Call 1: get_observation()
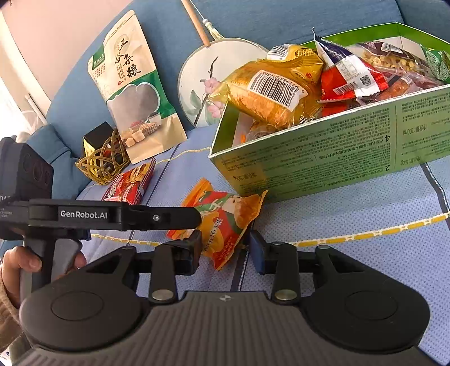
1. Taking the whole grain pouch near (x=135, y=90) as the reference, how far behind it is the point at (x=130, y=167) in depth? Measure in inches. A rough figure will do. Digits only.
4
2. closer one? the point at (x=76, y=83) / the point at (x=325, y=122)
point at (x=325, y=122)
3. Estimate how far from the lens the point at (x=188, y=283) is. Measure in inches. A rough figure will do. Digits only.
6
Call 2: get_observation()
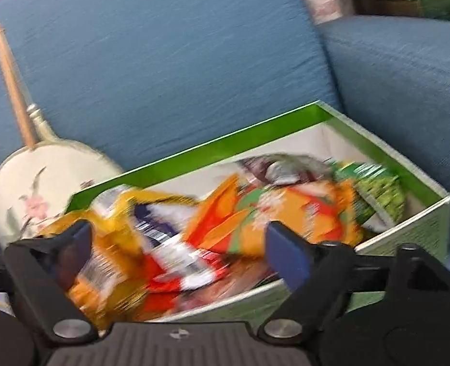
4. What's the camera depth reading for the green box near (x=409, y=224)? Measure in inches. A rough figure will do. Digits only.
6
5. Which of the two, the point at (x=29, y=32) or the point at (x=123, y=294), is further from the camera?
point at (x=29, y=32)
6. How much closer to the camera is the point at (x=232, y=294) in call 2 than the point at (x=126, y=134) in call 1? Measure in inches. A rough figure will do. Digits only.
7
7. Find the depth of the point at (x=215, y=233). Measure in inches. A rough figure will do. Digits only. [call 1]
6
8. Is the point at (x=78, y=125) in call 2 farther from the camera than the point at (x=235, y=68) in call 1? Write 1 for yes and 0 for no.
1
